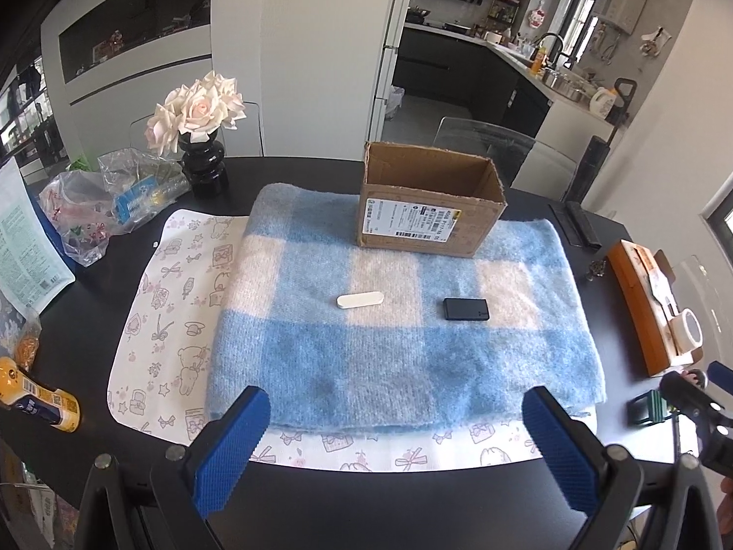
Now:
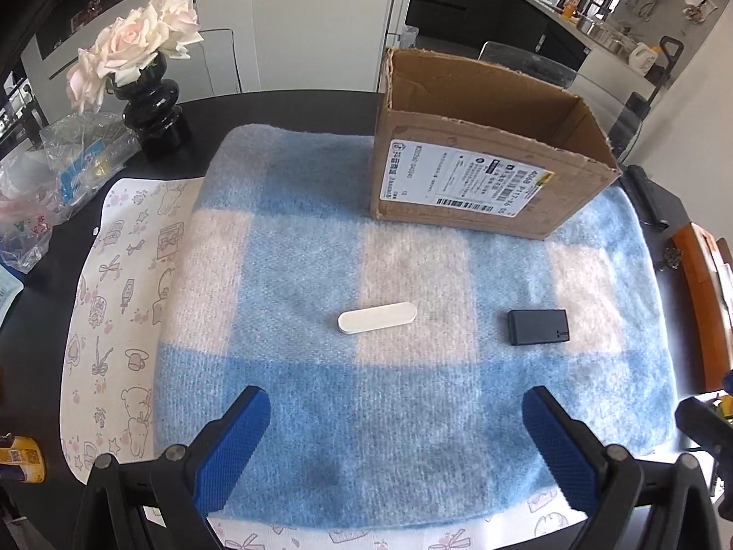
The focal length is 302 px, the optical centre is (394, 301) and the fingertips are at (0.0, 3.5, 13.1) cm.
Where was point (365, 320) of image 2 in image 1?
[353, 301]
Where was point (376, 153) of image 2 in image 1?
[360, 206]
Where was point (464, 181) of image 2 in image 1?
[409, 220]
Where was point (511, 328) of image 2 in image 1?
[445, 309]
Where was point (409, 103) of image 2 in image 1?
[381, 174]
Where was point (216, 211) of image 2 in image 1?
[261, 237]
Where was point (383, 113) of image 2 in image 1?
[363, 185]
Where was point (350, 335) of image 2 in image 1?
[344, 309]
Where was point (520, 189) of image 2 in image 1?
[443, 223]
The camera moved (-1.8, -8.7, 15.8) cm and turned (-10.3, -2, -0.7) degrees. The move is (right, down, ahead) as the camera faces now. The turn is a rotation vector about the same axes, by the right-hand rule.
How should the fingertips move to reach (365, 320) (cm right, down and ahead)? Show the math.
In image 1: (353, 301)
Lens distortion: small
Without the rotation = (353, 301) rotated by (10.3, 2, 0.7) degrees = (363, 246)
Shift in y = 246 - 320 = -74 px
Pixels from centre = 246 - 301 = -55 px
Depth = (focal length * move down - pixels from centre * move ahead) / shift = (302 * (-8.7) - (-55) * 15.8) / (-74) = (-2627.4 - (-869)) / (-74) = -1758.4 / (-74) = 23.8 cm
Right of the camera = (x - centre x) * depth / focal length = (365 - 394) * 23.8 / 302 = -2.3 cm
Down from the camera = (y - centre y) * depth / focal length = (320 - 301) * 23.8 / 302 = 1.5 cm
Offset = (right, down, depth) - fingertips = (-2.3, 1.5, 23.8) - (0.0, 3.5, 13.1) = (-2.3, -2.0, 10.7) cm
Between the fingers? no
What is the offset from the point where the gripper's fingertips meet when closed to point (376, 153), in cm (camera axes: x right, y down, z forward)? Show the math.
In image 1: (360, 206)
Lens distortion: too large to triangulate
Depth by eye: about 19.6 cm
Right of the camera: about -1.3 cm
Down from the camera: about -10.5 cm
Offset = (right, down, depth) - fingertips = (-1.3, -10.5, 19.6) - (0.0, 3.5, 13.1) = (-1.3, -14.0, 6.5) cm
Between the fingers? no
